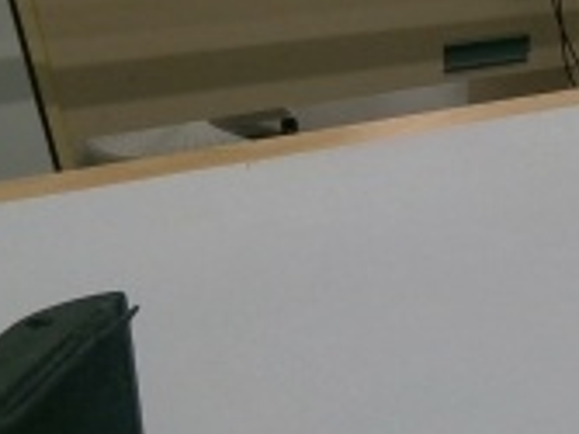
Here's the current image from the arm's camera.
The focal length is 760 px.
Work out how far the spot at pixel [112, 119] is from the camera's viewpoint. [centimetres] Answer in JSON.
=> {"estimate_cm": 151.4}
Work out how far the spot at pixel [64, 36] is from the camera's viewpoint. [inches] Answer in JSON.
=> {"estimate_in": 56.5}
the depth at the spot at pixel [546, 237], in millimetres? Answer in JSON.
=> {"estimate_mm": 350}
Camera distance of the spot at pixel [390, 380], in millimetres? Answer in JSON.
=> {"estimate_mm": 266}
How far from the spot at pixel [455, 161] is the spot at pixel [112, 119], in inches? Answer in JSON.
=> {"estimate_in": 45.5}
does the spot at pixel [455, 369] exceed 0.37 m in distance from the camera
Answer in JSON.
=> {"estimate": false}
